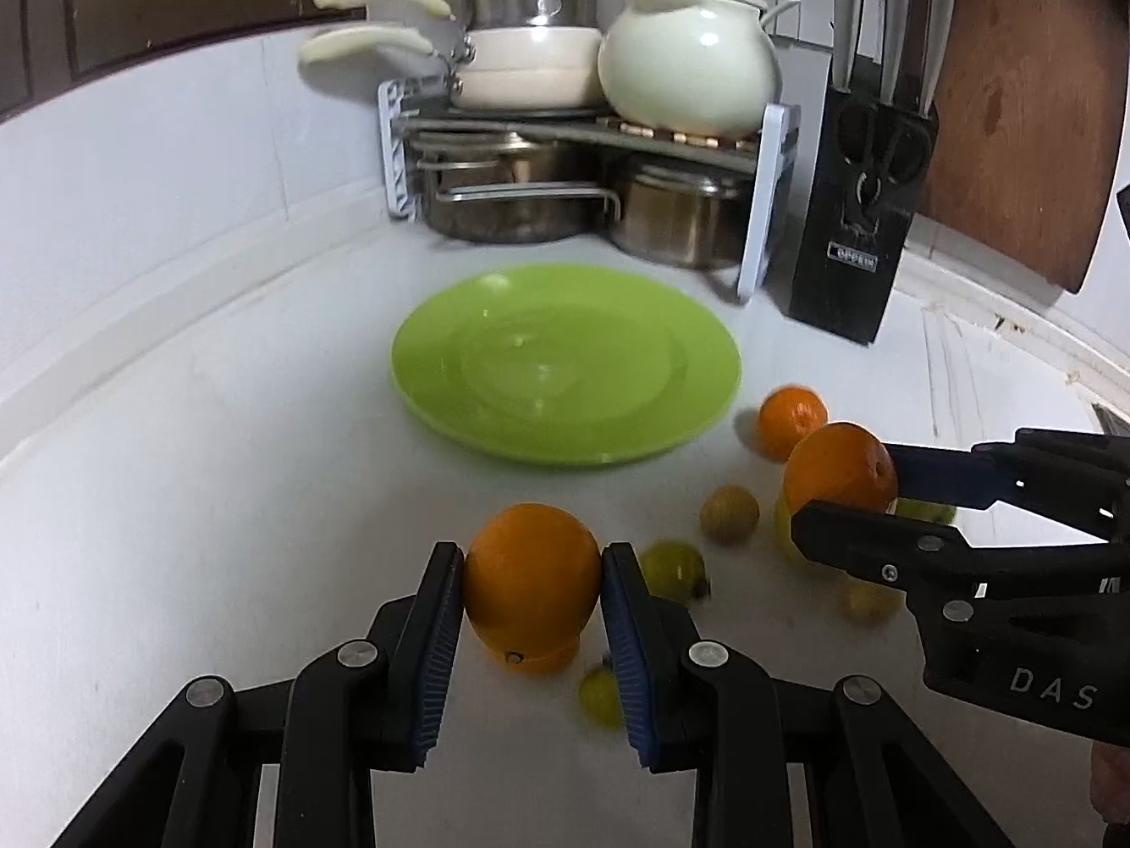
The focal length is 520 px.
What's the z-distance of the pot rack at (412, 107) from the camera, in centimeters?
47.9
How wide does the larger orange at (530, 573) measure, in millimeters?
30
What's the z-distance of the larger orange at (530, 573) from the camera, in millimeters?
106
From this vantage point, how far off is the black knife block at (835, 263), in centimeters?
34.7
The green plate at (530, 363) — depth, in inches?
13.0
